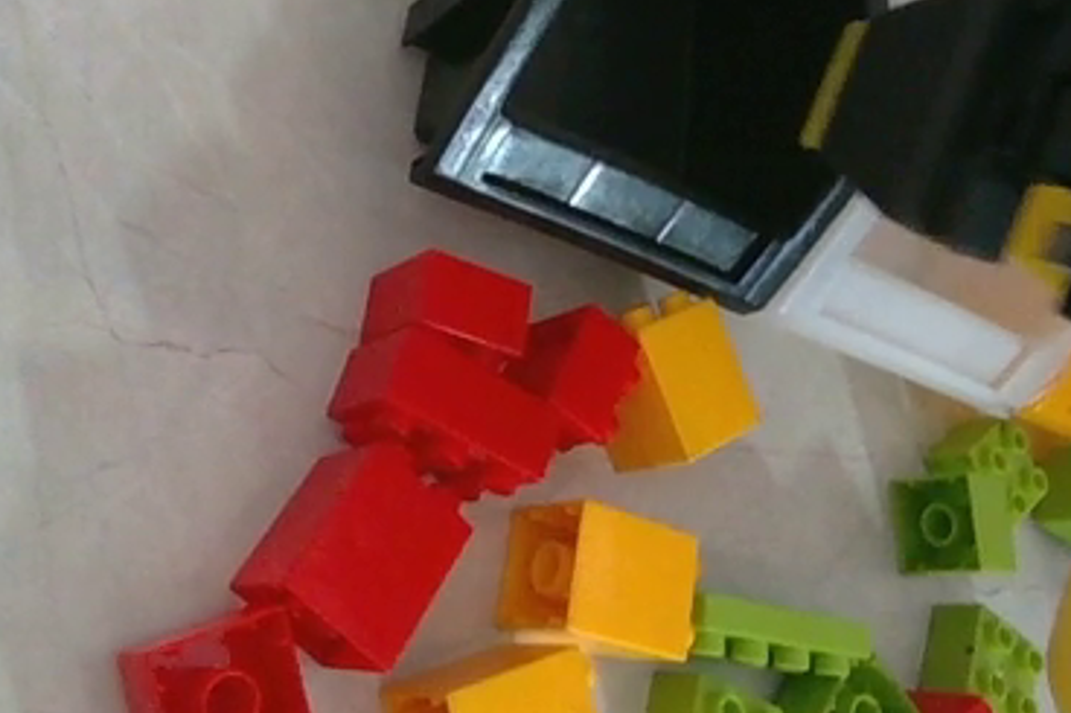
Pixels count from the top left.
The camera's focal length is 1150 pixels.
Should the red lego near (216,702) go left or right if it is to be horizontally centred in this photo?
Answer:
Right.
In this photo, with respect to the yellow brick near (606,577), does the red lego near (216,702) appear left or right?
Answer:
Left.
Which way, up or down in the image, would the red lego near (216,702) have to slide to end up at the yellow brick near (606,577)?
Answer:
Up.
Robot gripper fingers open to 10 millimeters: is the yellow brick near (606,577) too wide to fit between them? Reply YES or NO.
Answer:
YES.
